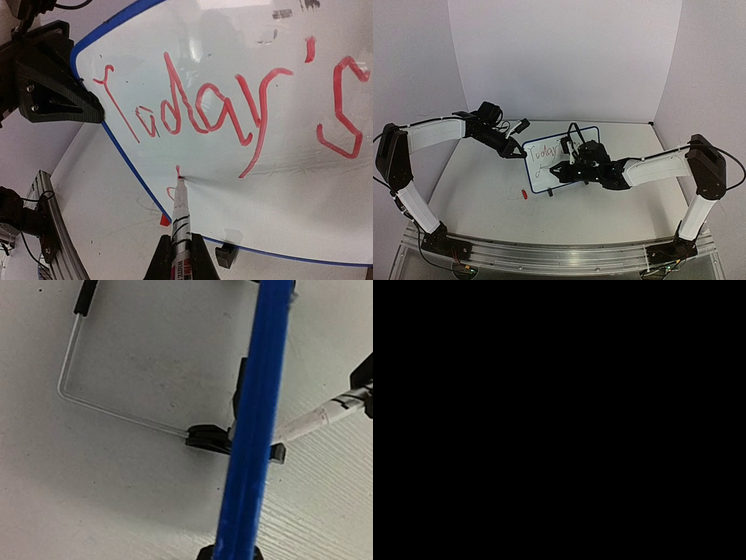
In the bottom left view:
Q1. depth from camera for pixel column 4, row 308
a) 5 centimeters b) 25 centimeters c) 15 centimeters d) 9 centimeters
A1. b) 25 centimeters

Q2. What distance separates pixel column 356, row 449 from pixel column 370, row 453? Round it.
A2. 2 centimeters

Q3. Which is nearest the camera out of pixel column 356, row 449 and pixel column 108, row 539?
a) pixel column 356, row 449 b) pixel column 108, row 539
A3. b) pixel column 108, row 539

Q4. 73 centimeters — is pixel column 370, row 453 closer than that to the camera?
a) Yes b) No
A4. a) Yes

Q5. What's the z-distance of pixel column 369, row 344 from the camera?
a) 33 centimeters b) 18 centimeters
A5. a) 33 centimeters

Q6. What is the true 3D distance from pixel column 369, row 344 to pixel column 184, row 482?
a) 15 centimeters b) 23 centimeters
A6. b) 23 centimeters

